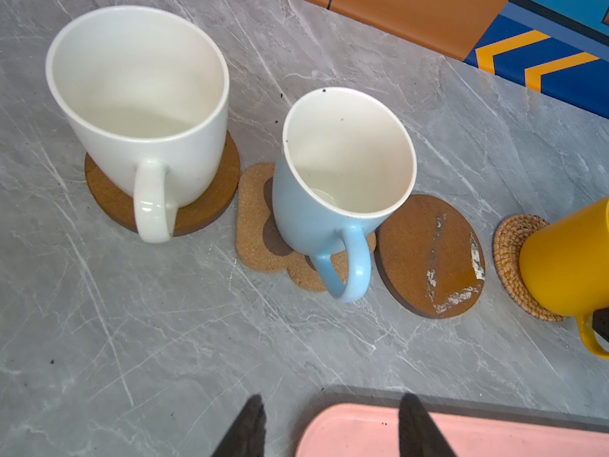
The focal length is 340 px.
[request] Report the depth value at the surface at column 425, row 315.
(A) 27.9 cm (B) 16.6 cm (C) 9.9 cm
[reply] A
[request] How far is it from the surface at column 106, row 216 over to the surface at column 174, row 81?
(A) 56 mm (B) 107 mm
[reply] B
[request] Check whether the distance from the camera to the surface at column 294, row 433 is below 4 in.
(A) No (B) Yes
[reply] A
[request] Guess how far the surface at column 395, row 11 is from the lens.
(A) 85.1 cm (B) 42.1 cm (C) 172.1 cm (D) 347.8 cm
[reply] B
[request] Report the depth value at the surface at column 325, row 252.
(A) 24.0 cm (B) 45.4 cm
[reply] A
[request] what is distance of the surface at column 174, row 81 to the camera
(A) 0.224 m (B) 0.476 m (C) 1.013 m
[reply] A
